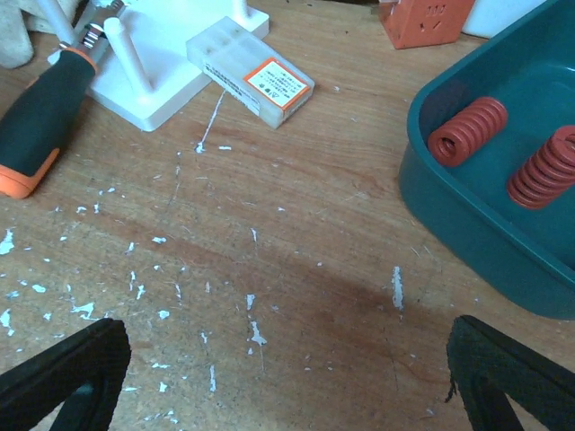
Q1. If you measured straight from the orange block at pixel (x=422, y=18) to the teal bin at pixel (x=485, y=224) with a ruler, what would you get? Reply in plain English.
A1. Somewhere around 0.211 meters.

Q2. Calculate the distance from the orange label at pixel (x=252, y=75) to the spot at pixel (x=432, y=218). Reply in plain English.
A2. Estimated: 0.168 meters.

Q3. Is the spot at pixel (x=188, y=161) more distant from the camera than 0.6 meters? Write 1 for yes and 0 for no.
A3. 0

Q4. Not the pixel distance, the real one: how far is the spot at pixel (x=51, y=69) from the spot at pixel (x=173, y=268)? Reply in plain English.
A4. That's roughly 0.174 meters.

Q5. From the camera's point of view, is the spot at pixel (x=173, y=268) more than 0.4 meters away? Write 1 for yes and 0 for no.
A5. 0

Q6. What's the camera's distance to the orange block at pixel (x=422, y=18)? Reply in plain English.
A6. I'd say 0.295 meters.

